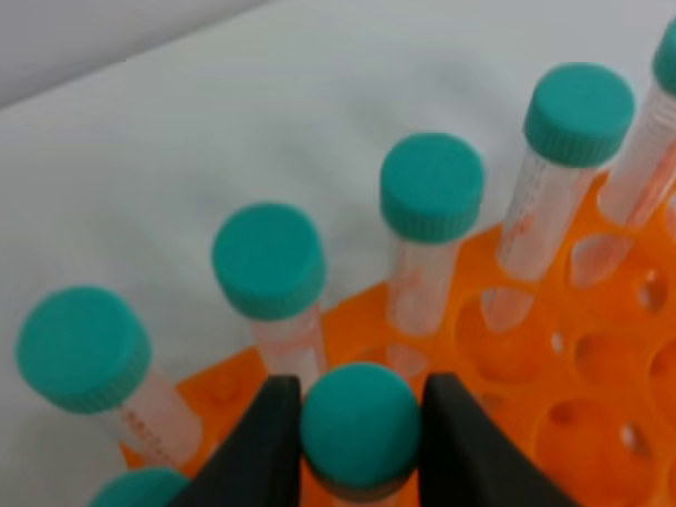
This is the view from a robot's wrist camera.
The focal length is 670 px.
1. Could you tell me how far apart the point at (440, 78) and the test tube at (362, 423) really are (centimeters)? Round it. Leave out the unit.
23
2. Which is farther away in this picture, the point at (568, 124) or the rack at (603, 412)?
rack at (603, 412)
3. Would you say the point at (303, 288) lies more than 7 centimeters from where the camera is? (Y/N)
Y
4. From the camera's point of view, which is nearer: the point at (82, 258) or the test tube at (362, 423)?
test tube at (362, 423)
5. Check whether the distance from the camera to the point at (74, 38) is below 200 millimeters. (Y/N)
N
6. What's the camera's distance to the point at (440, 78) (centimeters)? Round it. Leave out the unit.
30
